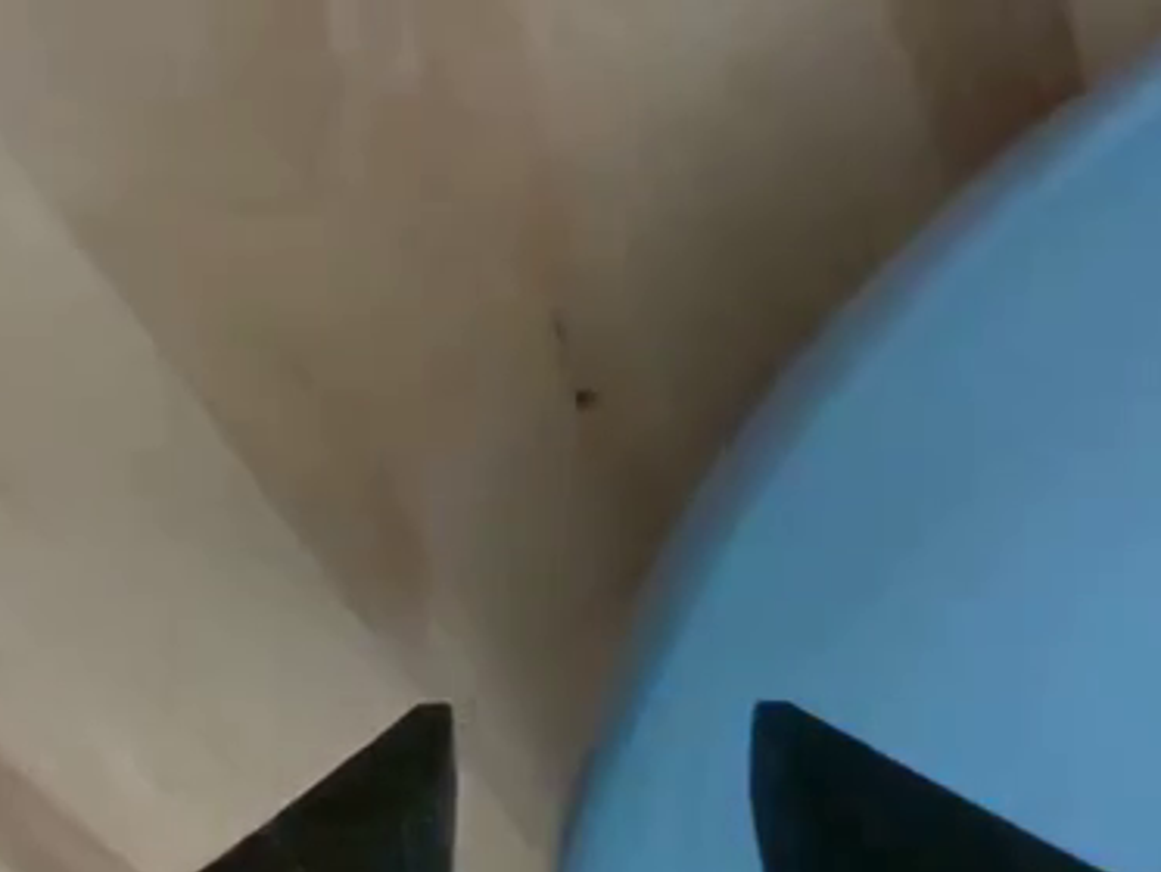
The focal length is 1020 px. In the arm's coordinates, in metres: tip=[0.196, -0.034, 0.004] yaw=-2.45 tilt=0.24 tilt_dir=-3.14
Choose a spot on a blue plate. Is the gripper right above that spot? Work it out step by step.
Blue plate: pixel (1087, 534)
Going straight down, the gripper lands at: (591, 672)
Gap right in the picture ~ 0.060 m
Gap up in the picture ~ 0.014 m
Picture right, in the arm's axes = (cos(yaw), sin(yaw)) = (cos(-2.45), sin(-2.45)) = (-0.770, -0.638)
Picture up, in the arm's axes = (-sin(yaw), cos(yaw)) = (0.638, -0.770)
Move = gap right * picture right + gap up * picture up = 0.060 * (-0.770, -0.638) + 0.014 * (0.638, -0.770) = (-0.037, -0.049) m
Target = tip + move = (0.196, -0.034) + (-0.037, -0.049) = (0.159, -0.083) m
Length of the move = sqrt((-0.037)**2 + (-0.049)**2) = 0.061 m
Lined up (within 0.02 m)? 0.061 >= 0.02, so no
